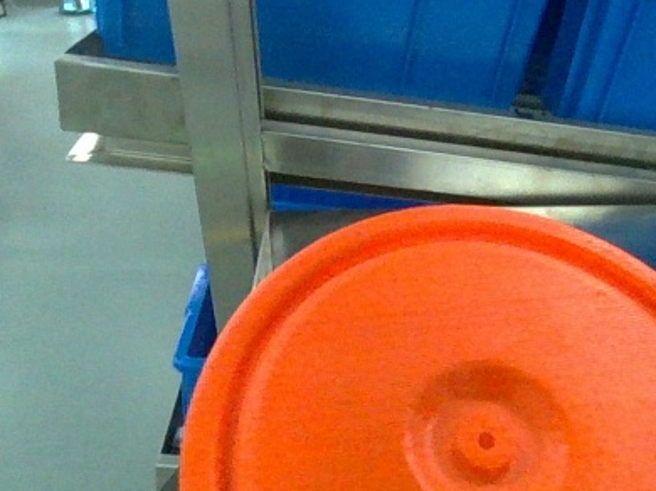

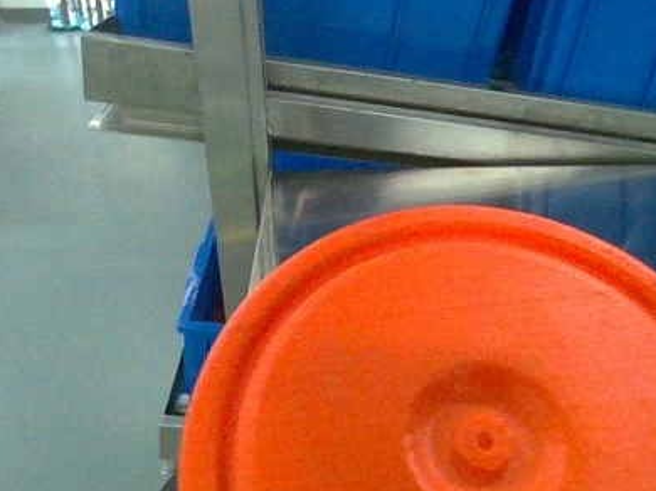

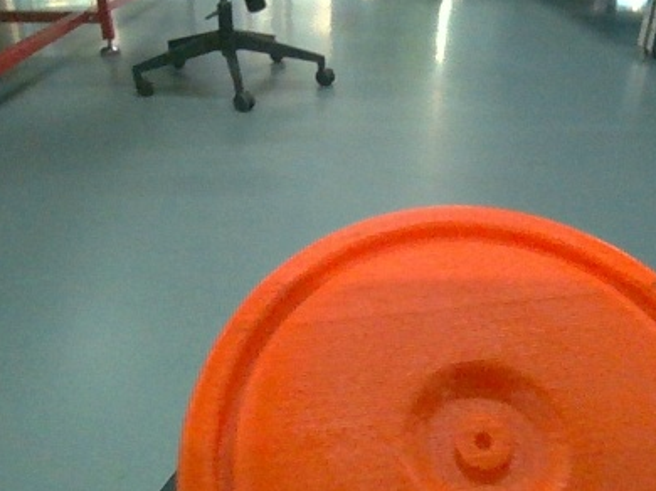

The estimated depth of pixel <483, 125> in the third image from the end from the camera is 65.6cm.
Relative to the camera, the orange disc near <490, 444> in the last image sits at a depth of 6.2cm.
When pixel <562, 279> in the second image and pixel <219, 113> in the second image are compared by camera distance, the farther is pixel <219, 113> in the second image.
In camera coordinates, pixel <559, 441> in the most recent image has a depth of 6.3cm.
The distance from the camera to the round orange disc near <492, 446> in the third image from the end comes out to 6.7cm.
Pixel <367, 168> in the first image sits 63.8cm from the camera.
